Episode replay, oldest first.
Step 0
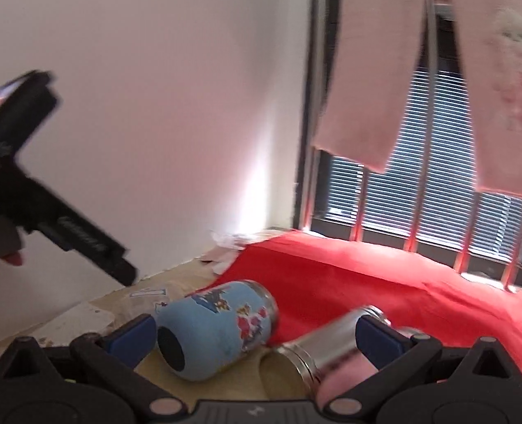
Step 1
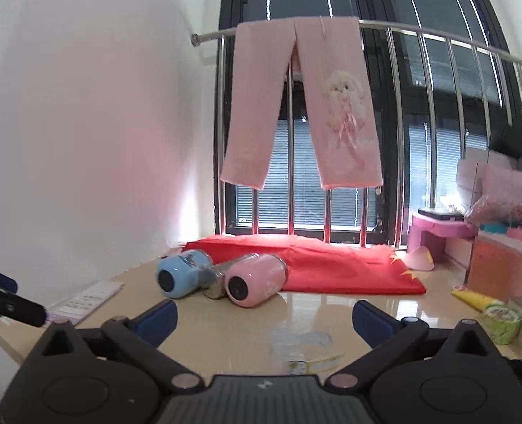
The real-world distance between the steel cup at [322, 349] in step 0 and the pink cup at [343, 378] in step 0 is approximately 0.050 meters.
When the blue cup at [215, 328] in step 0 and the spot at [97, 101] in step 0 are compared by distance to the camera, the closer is the blue cup at [215, 328] in step 0.
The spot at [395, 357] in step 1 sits 0.061 meters from the camera.
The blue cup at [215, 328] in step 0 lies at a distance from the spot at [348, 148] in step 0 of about 0.450 meters.
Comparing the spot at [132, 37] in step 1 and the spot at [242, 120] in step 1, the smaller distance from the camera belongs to the spot at [132, 37] in step 1.
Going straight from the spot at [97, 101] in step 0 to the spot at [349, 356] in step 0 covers 0.426 meters.
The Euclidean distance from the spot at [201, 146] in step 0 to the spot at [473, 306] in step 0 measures 0.551 meters.
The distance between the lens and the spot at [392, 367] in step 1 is 0.059 meters.
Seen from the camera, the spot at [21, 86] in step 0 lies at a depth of 0.147 meters.
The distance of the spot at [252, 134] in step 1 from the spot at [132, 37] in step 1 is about 0.508 meters.
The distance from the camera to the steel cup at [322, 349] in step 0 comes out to 0.247 meters.
